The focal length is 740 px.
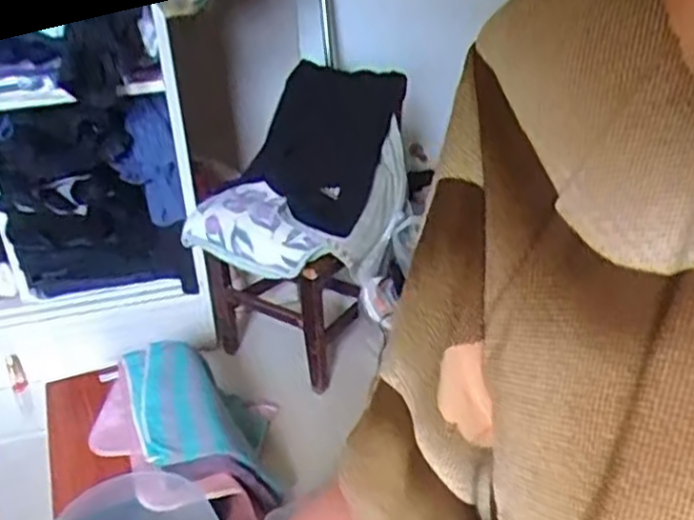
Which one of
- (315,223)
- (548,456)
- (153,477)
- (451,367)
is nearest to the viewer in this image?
(548,456)

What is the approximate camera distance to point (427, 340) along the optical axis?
0.810ft

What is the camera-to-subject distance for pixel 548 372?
185 millimetres

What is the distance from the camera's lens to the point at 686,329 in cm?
15.5

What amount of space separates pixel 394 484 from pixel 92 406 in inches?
50.98

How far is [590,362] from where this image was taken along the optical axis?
0.573ft

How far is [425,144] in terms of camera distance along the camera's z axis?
2356mm

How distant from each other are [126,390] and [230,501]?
1.087 ft

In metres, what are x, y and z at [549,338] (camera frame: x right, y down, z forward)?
(0.051, 0.020, 0.186)

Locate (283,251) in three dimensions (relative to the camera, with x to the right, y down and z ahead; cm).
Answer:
(-12.6, -1.6, 146.4)

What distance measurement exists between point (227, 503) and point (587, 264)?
1.119 m

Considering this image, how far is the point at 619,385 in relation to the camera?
0.548 ft

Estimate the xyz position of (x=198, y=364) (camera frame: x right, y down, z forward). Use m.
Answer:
(-0.293, 0.206, 1.461)

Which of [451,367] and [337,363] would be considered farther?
[337,363]

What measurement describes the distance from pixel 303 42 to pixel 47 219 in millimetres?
875

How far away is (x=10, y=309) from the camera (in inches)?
69.32

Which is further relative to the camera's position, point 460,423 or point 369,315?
point 369,315

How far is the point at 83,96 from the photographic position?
1382 millimetres

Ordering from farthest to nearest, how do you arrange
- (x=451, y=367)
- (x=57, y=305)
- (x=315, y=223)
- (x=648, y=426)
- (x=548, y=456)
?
(x=57, y=305) → (x=315, y=223) → (x=451, y=367) → (x=548, y=456) → (x=648, y=426)

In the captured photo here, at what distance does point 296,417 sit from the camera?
1.634m

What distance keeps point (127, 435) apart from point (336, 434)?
54.1 cm

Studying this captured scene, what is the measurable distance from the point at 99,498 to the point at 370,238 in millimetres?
795

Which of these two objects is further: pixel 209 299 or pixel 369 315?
pixel 209 299
